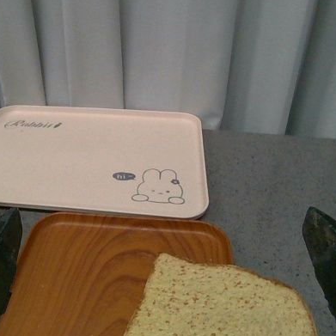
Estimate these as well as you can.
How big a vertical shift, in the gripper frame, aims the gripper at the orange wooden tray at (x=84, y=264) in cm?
22.3 down
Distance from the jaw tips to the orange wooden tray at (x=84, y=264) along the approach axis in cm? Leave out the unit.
16.7
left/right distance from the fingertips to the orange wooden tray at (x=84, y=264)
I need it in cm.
5.4 left
